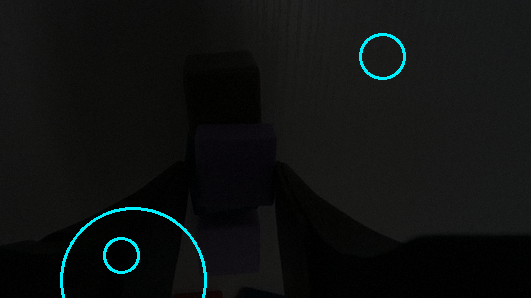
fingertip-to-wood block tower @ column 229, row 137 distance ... 1.8 centimeters
